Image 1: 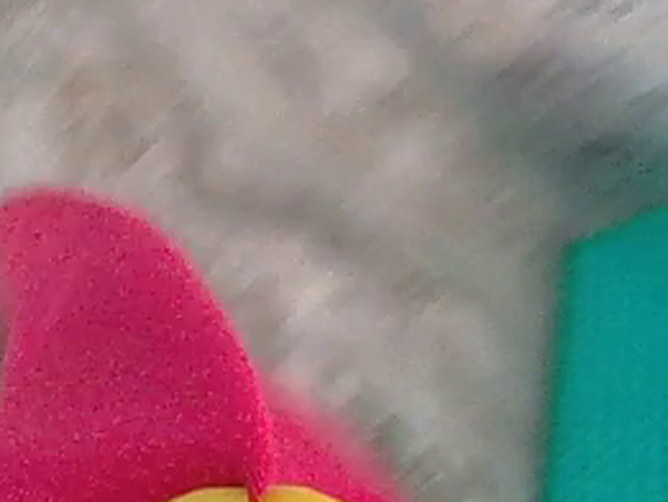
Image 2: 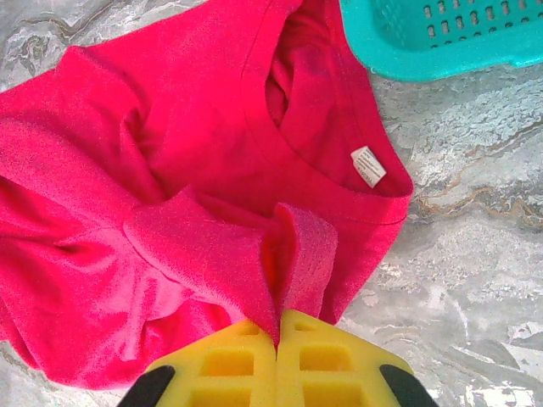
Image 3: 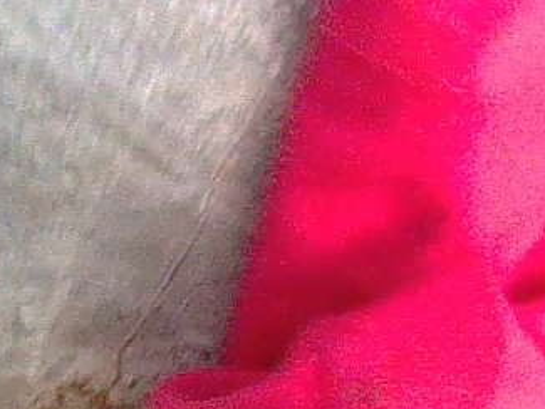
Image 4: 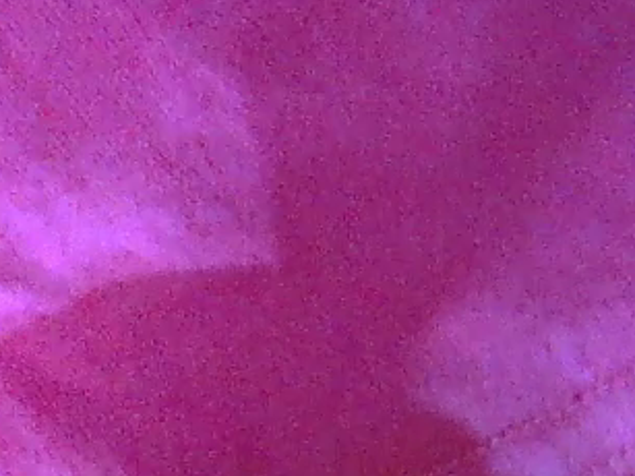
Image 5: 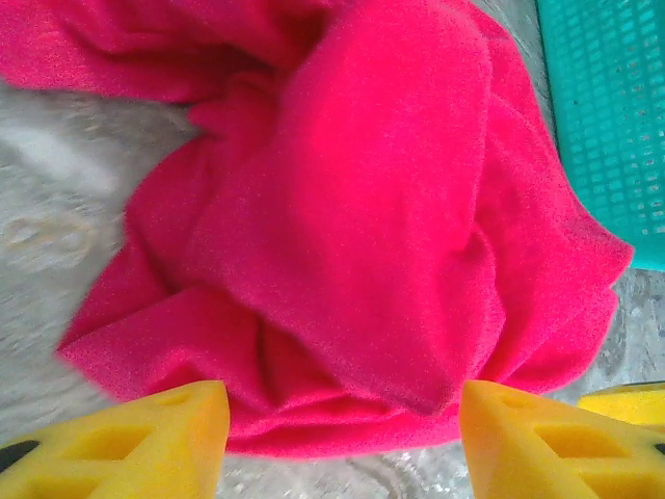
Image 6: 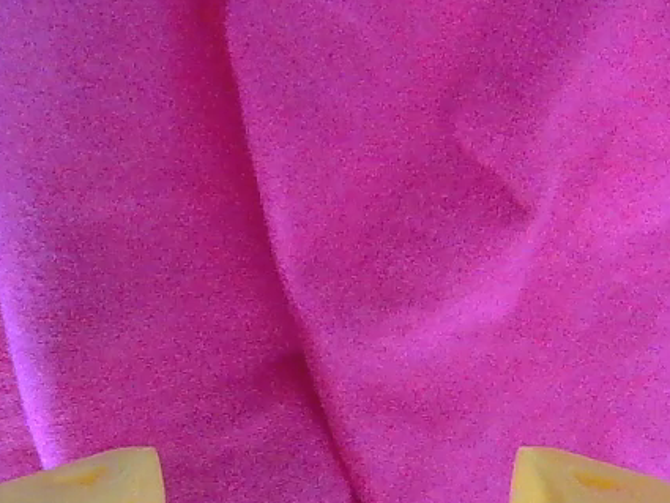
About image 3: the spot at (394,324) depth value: 84 millimetres.
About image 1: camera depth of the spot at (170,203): 424 millimetres.
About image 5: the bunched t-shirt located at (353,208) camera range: 100 millimetres.
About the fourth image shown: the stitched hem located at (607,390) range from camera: 82 millimetres.
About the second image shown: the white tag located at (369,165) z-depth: 239 millimetres.
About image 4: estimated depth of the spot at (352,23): 83 millimetres.
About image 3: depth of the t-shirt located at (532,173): 103 millimetres.
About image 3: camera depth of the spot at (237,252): 90 millimetres.
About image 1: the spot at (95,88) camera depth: 394 millimetres.
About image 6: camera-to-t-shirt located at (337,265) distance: 149 millimetres.
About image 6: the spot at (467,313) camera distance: 166 millimetres.
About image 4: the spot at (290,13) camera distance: 85 millimetres.
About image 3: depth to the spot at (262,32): 78 millimetres.
